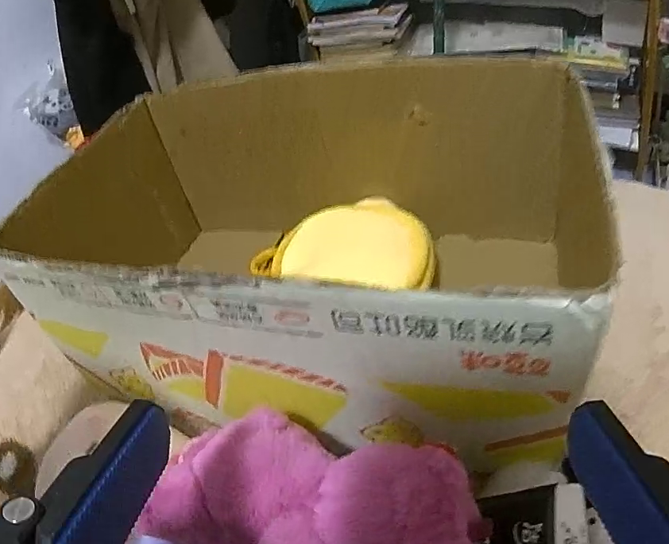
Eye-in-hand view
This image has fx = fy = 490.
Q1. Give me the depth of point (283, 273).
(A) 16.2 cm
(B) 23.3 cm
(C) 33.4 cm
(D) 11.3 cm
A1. B

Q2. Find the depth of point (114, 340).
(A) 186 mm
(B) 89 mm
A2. A

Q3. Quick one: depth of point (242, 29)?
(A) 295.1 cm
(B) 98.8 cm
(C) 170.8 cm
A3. B

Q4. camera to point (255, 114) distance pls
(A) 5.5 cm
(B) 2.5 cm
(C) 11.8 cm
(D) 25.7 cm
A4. D

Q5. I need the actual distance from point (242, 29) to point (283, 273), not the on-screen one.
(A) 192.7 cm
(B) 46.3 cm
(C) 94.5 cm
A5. C

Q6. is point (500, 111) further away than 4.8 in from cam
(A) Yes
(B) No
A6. A

